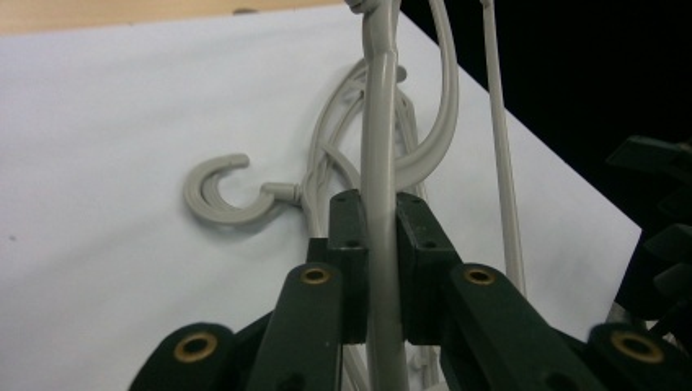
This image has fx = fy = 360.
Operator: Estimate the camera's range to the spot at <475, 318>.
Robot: 59mm.
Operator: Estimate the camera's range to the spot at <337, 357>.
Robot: 52mm.
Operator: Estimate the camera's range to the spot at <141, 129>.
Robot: 274mm.
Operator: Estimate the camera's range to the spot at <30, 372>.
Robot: 175mm.
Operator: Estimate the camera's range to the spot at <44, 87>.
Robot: 262mm.
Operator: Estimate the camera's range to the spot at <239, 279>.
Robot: 240mm.
